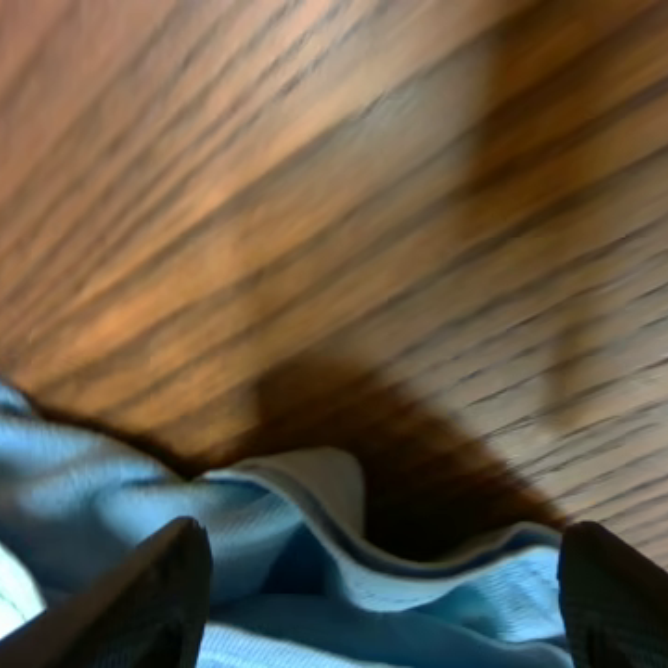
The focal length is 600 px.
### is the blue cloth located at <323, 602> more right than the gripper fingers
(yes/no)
No.

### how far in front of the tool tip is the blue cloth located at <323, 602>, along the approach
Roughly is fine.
13 millimeters from the fingertips.

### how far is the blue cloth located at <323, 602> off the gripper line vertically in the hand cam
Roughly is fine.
It's 26 millimeters down.

